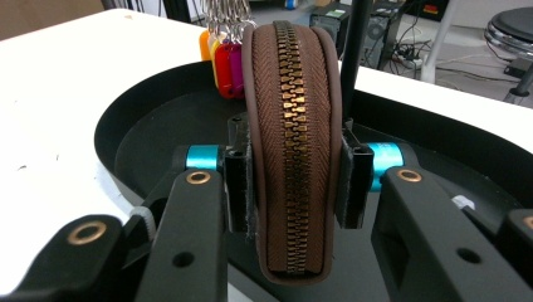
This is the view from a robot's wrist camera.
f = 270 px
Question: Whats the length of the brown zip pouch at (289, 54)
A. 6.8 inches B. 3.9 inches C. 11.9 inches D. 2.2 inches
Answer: B

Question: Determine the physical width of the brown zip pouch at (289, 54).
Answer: 1.1 inches

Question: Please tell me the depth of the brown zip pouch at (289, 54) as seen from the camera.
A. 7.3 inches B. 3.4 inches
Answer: B

